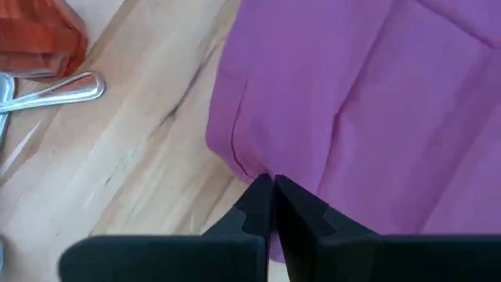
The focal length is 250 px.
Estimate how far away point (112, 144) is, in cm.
19.5
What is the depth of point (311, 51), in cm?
18.0
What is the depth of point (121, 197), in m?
0.195
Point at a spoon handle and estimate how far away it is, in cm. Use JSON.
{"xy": [72, 91], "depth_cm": 19.2}
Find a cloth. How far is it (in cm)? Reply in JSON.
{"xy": [355, 104], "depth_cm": 19.1}
